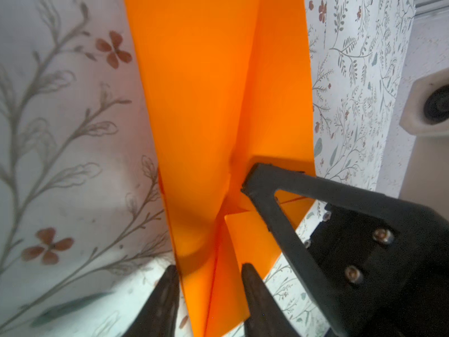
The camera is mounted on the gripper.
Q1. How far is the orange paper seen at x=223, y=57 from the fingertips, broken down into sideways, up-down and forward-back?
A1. 0.6 centimeters right, 9.1 centimeters up and 3.8 centimeters forward to get there.

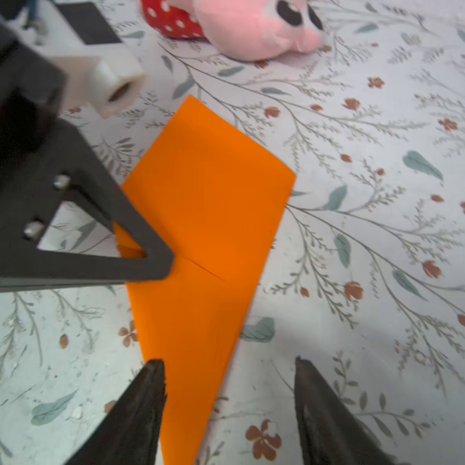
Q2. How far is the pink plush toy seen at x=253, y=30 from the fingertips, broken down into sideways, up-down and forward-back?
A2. 2.4 centimeters right, 12.9 centimeters up and 21.6 centimeters forward to get there.

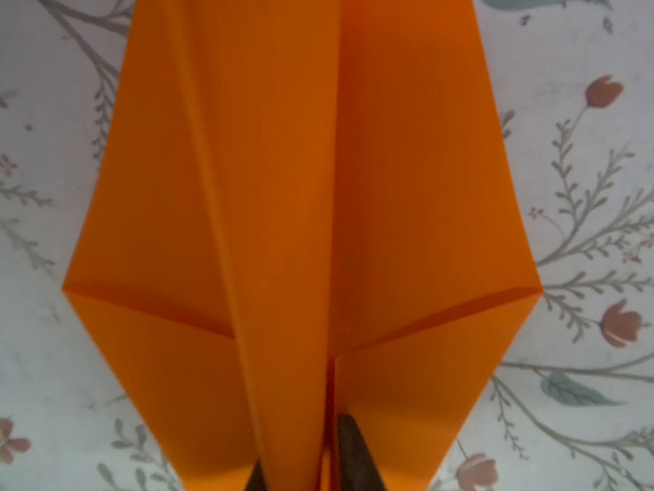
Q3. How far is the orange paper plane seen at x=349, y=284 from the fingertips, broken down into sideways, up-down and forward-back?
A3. 0.9 centimeters right, 3.7 centimeters up and 1.2 centimeters forward to get there.

